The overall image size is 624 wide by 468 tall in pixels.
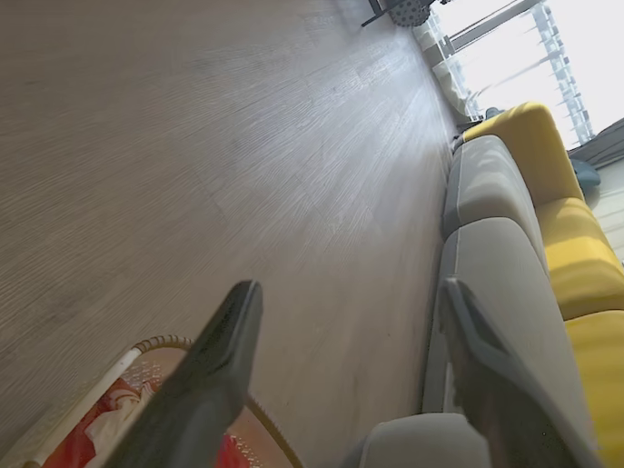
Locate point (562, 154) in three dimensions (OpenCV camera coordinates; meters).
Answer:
(1.610, -0.519, 2.703)

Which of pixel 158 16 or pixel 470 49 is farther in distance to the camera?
pixel 470 49

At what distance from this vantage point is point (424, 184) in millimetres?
2058

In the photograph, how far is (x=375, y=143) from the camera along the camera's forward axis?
66.59 inches

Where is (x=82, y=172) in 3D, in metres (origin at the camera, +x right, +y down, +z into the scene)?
(-0.305, -0.082, 0.625)

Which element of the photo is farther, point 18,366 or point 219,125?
point 219,125

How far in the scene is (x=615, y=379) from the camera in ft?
4.722

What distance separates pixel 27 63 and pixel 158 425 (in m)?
0.695

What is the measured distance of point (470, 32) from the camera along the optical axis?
3484 mm

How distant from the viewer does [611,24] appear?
10.407 ft

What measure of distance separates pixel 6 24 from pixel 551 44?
3.771 m

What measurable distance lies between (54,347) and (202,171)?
15.72 inches

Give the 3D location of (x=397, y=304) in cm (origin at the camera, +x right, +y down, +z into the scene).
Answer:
(25.2, 21.1, 130.1)

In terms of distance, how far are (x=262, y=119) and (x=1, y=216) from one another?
645 mm

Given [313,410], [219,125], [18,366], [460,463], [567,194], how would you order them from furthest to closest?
[567,194] > [219,125] > [313,410] > [460,463] > [18,366]

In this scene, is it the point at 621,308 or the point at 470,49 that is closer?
the point at 621,308

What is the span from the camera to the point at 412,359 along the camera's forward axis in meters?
1.245

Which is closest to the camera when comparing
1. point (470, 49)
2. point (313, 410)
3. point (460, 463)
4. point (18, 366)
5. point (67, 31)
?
point (18, 366)

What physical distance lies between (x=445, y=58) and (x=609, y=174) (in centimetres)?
162.3

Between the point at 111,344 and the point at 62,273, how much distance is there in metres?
0.102

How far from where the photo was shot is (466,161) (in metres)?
2.432

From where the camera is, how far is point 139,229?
2.176 feet

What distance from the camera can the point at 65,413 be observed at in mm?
352
